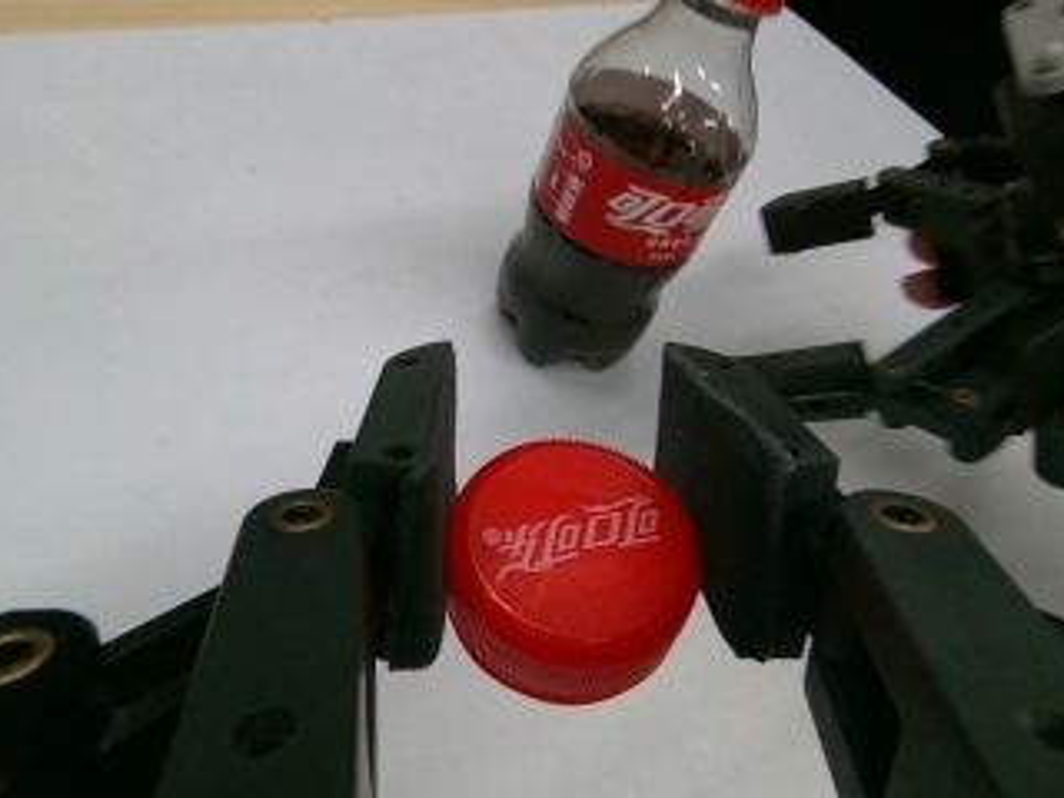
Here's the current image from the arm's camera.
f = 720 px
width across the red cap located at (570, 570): 3.0 centimeters
